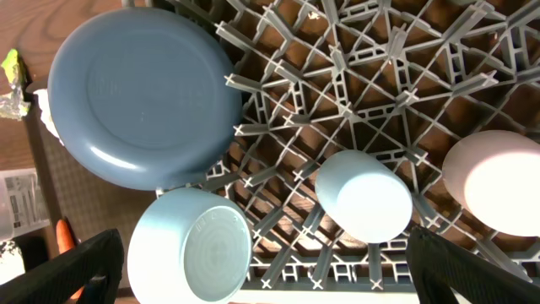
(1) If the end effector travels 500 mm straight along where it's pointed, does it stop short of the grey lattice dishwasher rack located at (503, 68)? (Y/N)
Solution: N
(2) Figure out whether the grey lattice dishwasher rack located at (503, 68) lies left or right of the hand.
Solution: Right
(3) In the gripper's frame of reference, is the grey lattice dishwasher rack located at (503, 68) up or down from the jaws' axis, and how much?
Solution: Up: 35 mm
